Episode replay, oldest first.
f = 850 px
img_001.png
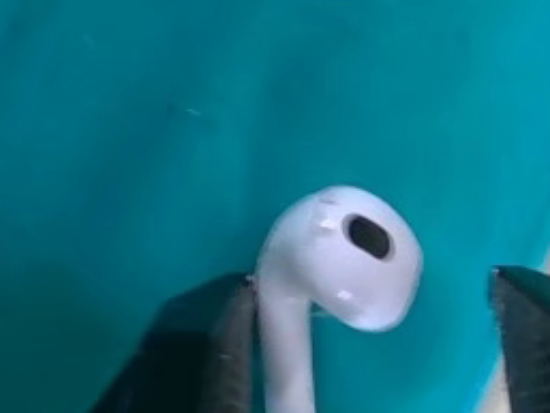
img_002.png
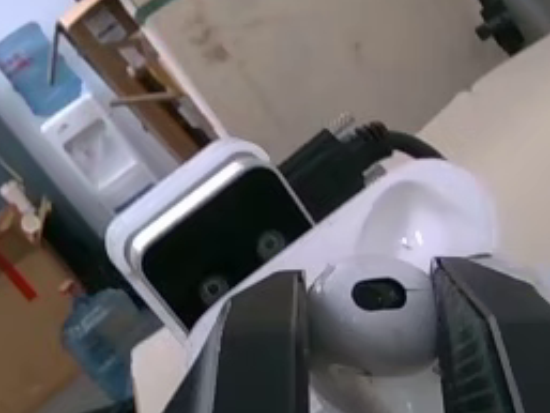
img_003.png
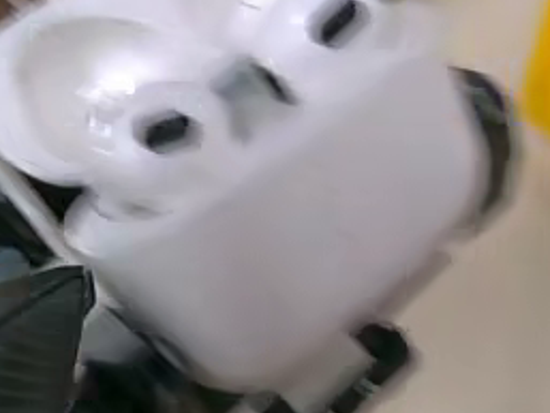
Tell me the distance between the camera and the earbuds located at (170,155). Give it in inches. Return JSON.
{"answer_in": 4.6}
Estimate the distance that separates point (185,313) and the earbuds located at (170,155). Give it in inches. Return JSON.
{"answer_in": 0.9}
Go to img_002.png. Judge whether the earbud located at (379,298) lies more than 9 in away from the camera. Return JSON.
{"answer": false}
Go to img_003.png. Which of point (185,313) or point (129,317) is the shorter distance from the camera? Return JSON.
{"answer": "point (185,313)"}
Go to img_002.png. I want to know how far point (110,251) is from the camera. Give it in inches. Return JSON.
{"answer_in": 9.2}
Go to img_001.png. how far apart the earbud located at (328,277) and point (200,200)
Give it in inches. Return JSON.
{"answer_in": 1.0}
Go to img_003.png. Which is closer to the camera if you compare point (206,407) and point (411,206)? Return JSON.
{"answer": "point (411,206)"}
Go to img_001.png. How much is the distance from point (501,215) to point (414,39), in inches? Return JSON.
{"answer_in": 1.1}
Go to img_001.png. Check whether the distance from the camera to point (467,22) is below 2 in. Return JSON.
{"answer": false}
